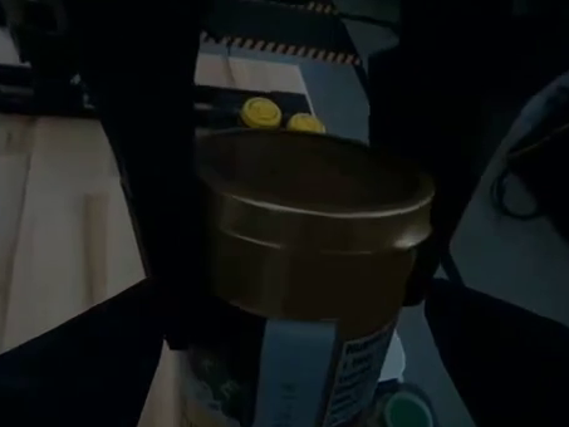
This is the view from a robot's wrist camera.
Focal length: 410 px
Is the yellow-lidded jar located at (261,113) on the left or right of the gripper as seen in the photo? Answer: I'm going with left.
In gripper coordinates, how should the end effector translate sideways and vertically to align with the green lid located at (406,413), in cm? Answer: The sideways and vertical offset from the gripper's axis to the green lid located at (406,413) is 11 cm right and 22 cm down.
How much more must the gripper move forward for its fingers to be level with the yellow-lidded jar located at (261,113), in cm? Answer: Around 44 cm forward.
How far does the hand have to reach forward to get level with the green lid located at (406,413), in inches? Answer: About 7 in along the axis.
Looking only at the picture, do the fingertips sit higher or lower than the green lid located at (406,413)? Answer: The fingertips are higher in the picture.
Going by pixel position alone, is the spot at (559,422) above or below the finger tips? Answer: In the frame, the spot at (559,422) is below the finger tips.
